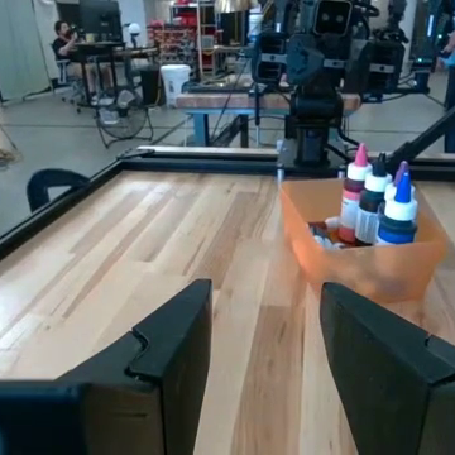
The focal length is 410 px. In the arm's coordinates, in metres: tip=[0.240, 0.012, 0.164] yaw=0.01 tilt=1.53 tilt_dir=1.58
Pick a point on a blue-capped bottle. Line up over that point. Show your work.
Blue-capped bottle: at (398, 216)
Going straight down, the gripper lands: below the picture
Error right in the picture ~ 0.136 m
Error up in the picture ~ 0.259 m
Picture right, in the arm's axes = (cos(yaw), sin(yaw)) = (cos(0.01), sin(0.01)) = (1.000, 0.010)
Picture up, in the arm's axes = (-sin(yaw), cos(yaw)) = (-0.010, 1.000)
Move = error right * picture right + error up * picture up = 0.136 * (1.000, 0.010) + 0.259 * (-0.010, 1.000) = (0.133, 0.260) m
Target = tip + move = (0.240, 0.012) + (0.133, 0.260) = (0.373, 0.272) m
Distance to move = sqrt(0.133**2 + 0.260**2) = 0.292 m
Already lined up (within 0.02 m)? 0.292 >= 0.02, so no
